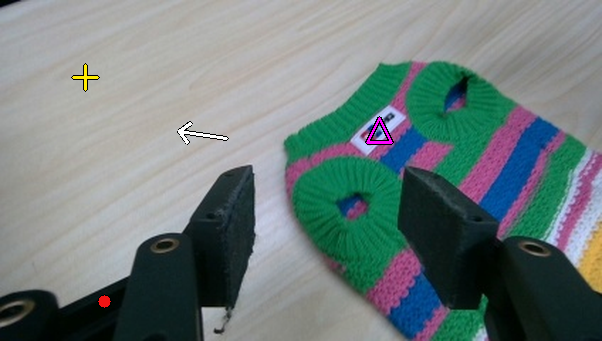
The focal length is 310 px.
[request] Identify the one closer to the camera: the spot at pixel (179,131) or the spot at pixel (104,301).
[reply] spot at pixel (104,301)
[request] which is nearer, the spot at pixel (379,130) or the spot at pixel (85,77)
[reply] spot at pixel (379,130)
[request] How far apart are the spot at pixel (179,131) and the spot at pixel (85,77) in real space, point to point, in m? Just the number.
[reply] 0.092
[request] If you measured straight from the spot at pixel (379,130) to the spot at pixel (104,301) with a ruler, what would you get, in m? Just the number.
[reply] 0.167
